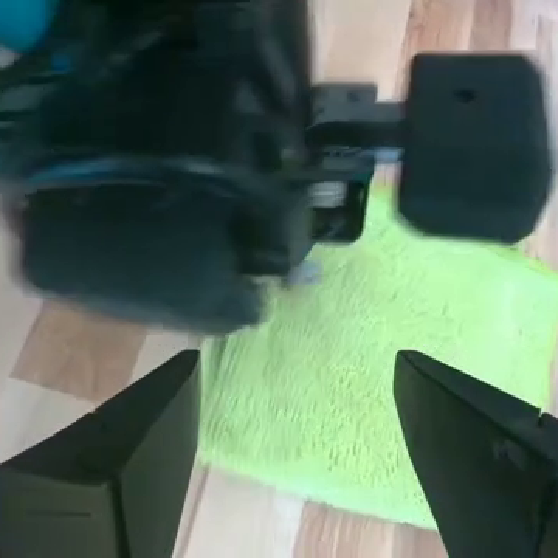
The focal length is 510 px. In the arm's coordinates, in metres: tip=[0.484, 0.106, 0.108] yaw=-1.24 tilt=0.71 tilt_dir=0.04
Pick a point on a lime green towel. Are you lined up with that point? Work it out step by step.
Lime green towel: at (451, 299)
Spot straight below the gripper: (211, 408)
Gap right in the picture ~ 0.124 m
Gap up in the picture ~ 0.058 m
Picture right, in the arm's axes = (cos(yaw), sin(yaw)) = (cos(-1.24), sin(-1.24)) = (0.325, -0.946)
Picture up, in the arm's axes = (-sin(yaw), cos(yaw)) = (0.946, 0.325)
Move = gap right * picture right + gap up * picture up = 0.124 * (0.325, -0.946) + 0.058 * (0.946, 0.325) = (0.095, -0.098) m
Target = tip + move = (0.484, 0.106) + (0.095, -0.098) = (0.579, 0.008) m
Distance to move = sqrt(0.095**2 + (-0.098)**2) = 0.136 m
Lined up (within 0.02 m)? 0.136 >= 0.02, so no
